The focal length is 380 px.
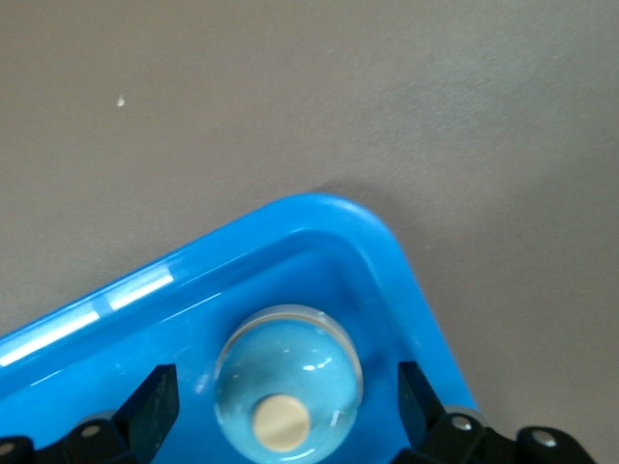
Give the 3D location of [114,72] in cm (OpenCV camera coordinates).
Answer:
(-9.1, -7.4, 17.1)

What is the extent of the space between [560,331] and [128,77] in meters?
0.233

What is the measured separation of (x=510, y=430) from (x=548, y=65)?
0.171 meters

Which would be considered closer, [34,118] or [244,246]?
[244,246]

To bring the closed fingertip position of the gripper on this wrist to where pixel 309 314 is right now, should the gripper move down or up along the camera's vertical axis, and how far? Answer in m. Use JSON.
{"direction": "up", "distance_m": 0.025}

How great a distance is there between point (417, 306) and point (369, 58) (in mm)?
111

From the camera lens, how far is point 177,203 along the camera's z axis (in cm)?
17.4

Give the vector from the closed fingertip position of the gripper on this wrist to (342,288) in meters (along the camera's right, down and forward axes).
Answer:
(0.025, -0.035, 0.006)

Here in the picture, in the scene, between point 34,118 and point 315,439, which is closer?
point 315,439

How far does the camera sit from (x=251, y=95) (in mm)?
170

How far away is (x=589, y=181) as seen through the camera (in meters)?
0.169

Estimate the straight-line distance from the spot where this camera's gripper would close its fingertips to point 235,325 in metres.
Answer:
0.031

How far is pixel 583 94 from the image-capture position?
0.546ft

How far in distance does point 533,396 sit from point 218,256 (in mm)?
160

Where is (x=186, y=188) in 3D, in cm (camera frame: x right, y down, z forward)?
(-5.8, -2.1, 17.4)

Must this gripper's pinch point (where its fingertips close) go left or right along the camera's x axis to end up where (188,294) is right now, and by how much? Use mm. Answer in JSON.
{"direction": "left", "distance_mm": 42}

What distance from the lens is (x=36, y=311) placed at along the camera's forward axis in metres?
0.179

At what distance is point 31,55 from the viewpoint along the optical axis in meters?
0.171

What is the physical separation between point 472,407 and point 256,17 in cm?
18.9

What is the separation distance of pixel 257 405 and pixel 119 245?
0.100 metres

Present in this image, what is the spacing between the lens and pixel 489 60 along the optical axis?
0.167 metres

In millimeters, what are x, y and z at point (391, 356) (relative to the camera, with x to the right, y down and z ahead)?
(36, 55, 169)

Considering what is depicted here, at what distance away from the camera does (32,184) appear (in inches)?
6.90

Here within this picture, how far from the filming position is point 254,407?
0.137 m
